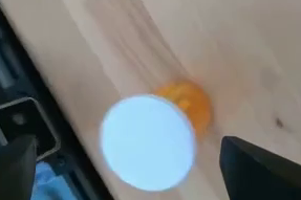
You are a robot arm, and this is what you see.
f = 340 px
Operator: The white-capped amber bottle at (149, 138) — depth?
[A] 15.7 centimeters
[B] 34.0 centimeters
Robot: A
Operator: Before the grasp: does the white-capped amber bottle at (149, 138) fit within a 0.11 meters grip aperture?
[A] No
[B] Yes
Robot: B
